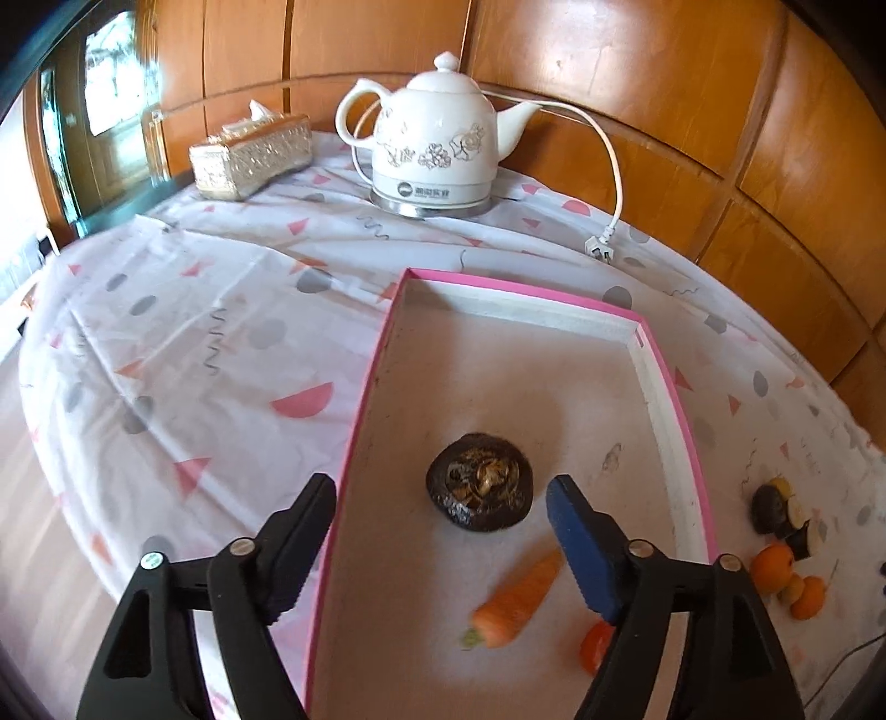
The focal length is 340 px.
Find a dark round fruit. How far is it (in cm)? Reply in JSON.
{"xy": [480, 482], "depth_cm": 14.0}
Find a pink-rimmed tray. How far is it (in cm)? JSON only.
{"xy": [368, 401], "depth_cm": 16.2}
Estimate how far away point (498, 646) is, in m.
0.115
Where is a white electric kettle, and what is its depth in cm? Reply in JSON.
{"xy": [435, 147], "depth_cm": 27.8}
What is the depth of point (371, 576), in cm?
13.0
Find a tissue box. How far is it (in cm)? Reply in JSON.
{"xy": [249, 158], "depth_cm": 33.0}
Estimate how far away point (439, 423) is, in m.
0.183
